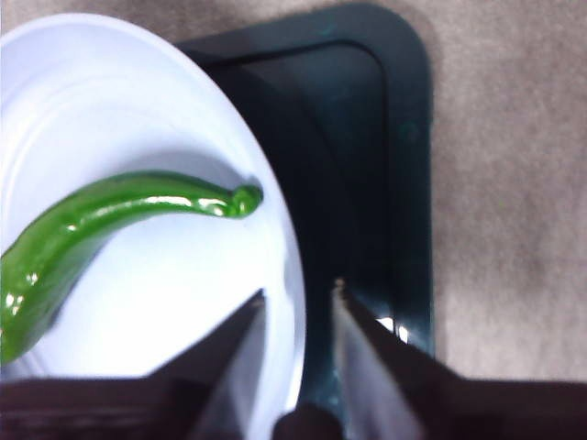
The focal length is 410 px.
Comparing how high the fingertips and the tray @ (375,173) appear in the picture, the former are lower.
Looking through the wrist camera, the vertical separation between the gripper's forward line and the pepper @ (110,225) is 14 mm up.
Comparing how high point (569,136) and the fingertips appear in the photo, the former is higher.
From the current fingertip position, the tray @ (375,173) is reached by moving 25 mm right, 37 mm up and 18 mm forward.
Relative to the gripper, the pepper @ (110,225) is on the left.
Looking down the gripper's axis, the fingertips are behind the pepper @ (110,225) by 29 mm.
